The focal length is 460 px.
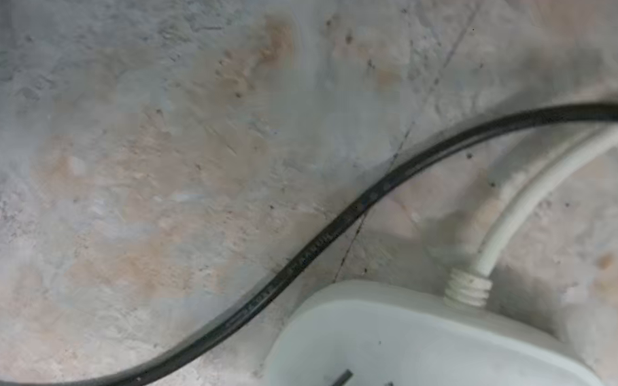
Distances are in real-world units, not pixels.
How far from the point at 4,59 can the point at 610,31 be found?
180 millimetres

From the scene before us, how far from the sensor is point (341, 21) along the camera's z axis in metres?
0.141

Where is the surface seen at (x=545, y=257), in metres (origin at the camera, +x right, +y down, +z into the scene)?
(0.071, 0.018, 0.131)

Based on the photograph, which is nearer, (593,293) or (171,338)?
(593,293)

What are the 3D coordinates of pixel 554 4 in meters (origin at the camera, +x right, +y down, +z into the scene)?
(0.069, -0.048, 0.131)

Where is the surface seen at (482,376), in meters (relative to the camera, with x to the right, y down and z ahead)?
(0.043, 0.042, 0.105)

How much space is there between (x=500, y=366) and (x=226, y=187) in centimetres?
9.3

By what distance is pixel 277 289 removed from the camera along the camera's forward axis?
14.2cm

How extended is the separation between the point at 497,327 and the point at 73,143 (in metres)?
0.137

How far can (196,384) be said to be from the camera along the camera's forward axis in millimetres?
149

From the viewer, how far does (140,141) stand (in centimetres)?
15.1

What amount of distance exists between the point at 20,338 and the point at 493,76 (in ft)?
0.562

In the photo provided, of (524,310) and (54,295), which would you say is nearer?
(524,310)

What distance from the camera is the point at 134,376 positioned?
0.489 feet

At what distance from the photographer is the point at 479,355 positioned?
0.105 metres

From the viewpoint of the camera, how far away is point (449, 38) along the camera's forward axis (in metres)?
0.136

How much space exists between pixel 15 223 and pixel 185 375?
7.2cm

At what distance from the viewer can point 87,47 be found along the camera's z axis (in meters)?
0.153

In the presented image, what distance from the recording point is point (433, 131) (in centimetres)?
13.6

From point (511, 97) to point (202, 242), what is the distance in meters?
0.102
